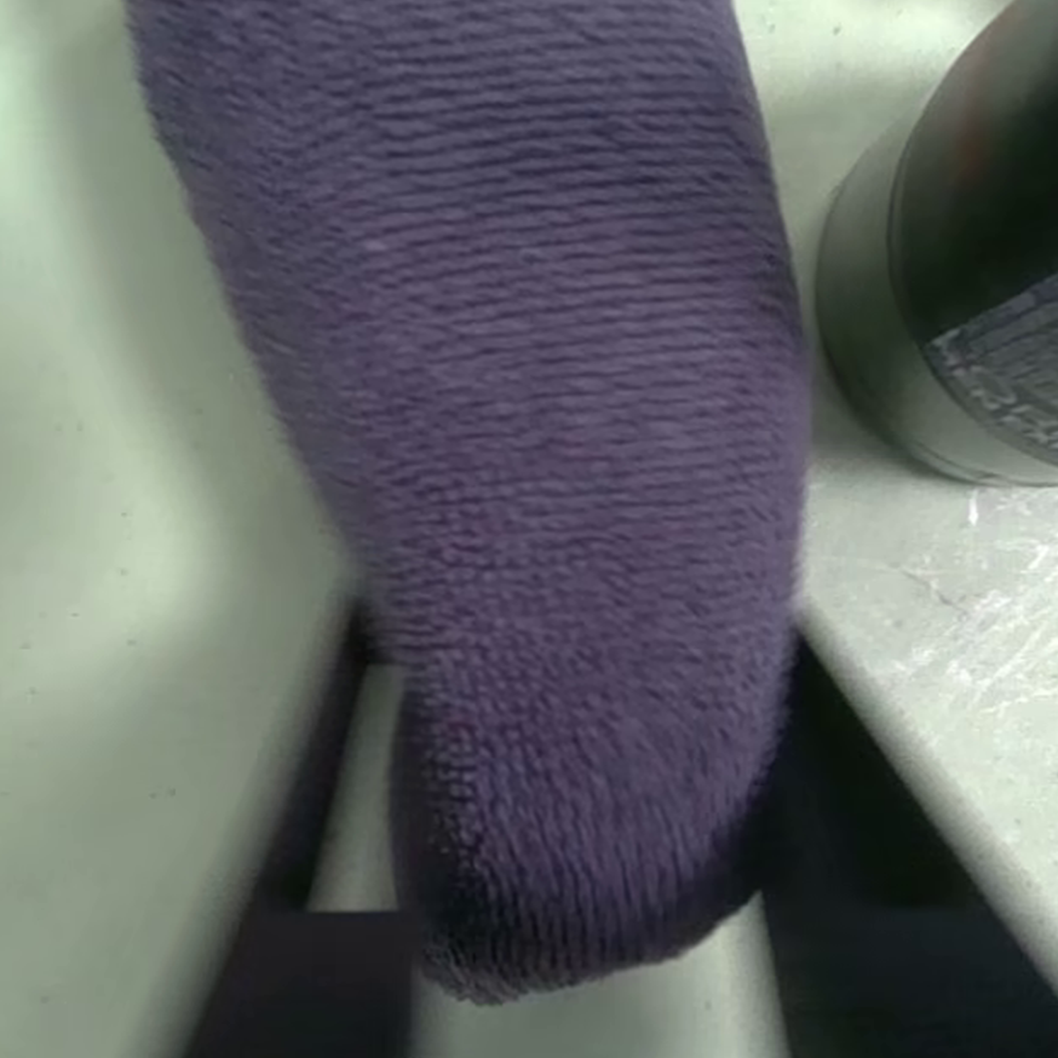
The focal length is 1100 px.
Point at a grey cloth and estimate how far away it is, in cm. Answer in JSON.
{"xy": [471, 162], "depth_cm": 9.8}
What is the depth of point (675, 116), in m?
0.100
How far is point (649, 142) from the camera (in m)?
0.100
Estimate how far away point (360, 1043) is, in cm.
8.3
